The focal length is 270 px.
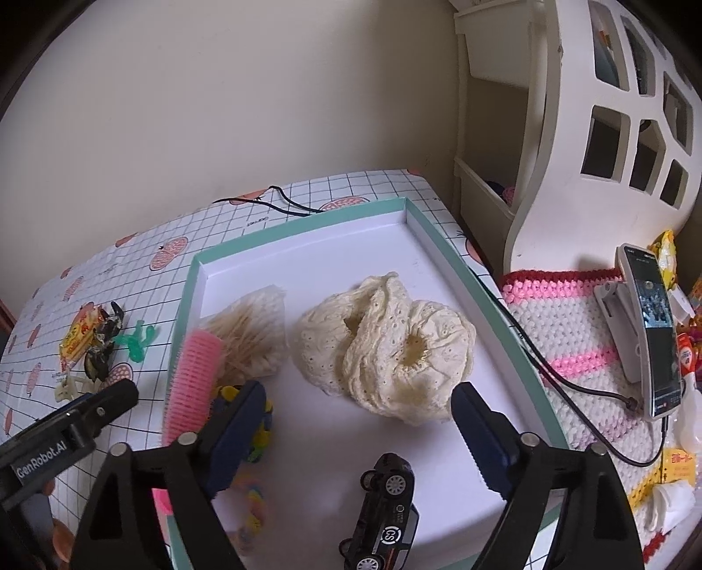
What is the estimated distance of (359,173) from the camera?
0.37 metres

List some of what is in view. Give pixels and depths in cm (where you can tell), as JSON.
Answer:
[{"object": "green-rimmed white tray", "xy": [412, 210], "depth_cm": 24.2}, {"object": "bead bracelet", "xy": [252, 504]}, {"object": "black toy car", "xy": [385, 504], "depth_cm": 9.4}, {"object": "pink hair roller", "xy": [193, 377], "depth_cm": 12.0}, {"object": "stand", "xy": [620, 333]}, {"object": "crocheted mat", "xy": [566, 341], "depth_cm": 17.6}]

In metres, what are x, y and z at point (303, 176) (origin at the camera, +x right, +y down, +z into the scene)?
(-0.087, -0.222, 0.406)

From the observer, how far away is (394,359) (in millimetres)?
133

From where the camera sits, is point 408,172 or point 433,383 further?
point 408,172

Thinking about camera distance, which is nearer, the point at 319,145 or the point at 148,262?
the point at 148,262

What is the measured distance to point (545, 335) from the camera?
180 mm

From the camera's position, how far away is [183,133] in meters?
0.30

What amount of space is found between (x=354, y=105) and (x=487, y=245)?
0.957ft

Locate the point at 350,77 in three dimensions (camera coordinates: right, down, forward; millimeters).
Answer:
(-8, -340, 286)

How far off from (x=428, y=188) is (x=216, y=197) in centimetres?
35.7

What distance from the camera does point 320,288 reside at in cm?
22.0

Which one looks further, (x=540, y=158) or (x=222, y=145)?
(x=222, y=145)

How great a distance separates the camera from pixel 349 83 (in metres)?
0.29

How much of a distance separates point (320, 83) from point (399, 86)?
11.8 cm

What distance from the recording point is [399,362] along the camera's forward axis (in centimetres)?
13.5

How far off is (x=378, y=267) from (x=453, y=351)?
111 millimetres

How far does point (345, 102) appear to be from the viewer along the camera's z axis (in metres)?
0.32
